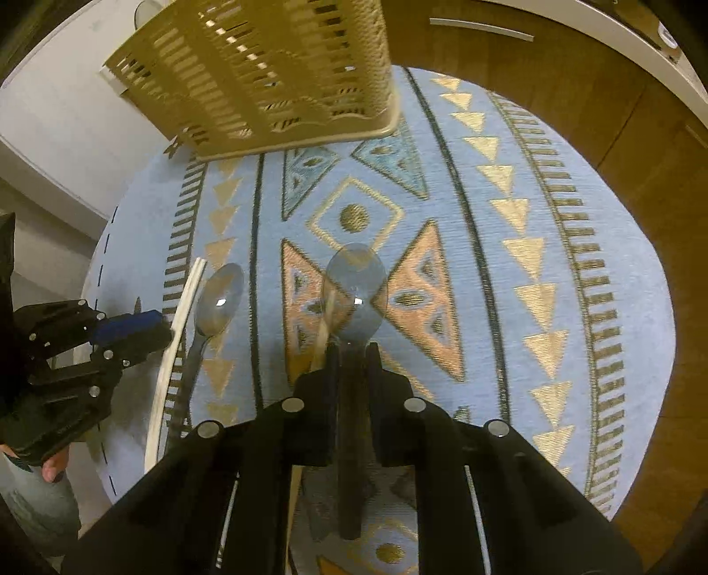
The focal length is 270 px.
Judging from the image, how far is pixel [550, 278] from pixel [199, 143] in cm? Leave out the unit. 28.3
Next: depth of pixel [521, 145] minus depth of pixel [550, 278]. Report lengths in cm. Leave out the unit. 2.3
How far into the scene is pixel [192, 346], counting from the camera in cm? Leave out the unit. 16.2
For this image, is the camera closer to pixel [383, 235] or not, when compared with pixel [199, 143]? Reply YES or NO. YES
